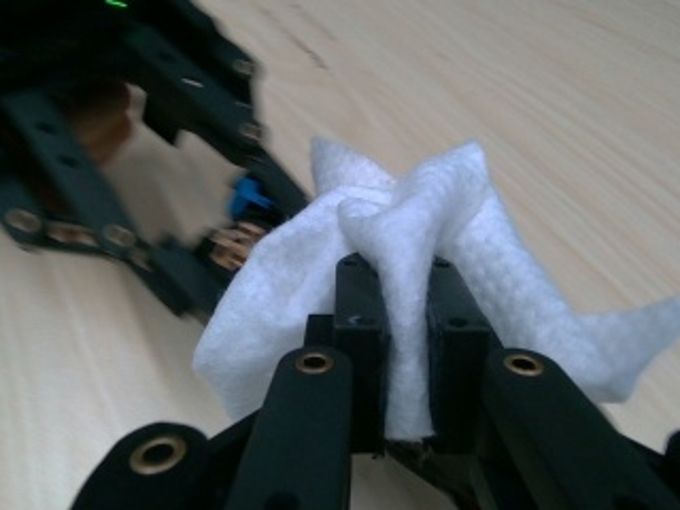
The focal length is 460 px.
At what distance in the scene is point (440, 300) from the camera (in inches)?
3.20

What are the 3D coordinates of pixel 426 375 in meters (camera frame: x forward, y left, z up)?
(0.081, -0.015, -0.021)

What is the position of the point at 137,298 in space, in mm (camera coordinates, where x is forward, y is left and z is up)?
(193, 84, -18)

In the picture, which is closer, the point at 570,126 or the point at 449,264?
the point at 449,264

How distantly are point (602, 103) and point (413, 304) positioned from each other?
0.285 m

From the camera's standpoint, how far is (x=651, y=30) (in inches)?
14.17

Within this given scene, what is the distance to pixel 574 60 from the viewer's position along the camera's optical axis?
32.6cm

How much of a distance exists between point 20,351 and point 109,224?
0.091m

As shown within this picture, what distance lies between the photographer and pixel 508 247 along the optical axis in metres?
0.105

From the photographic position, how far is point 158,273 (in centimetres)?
13.3

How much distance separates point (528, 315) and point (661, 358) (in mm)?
132

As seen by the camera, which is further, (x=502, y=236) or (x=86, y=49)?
(x=86, y=49)

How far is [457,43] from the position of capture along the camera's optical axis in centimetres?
33.2

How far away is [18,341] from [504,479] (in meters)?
0.187

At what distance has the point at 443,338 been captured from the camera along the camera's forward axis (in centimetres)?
7.2

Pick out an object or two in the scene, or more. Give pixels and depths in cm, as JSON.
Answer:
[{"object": "bunched white wet wipe", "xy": [396, 277], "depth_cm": 8.6}]

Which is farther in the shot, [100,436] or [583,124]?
[583,124]

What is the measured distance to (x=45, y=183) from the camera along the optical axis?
12.7cm
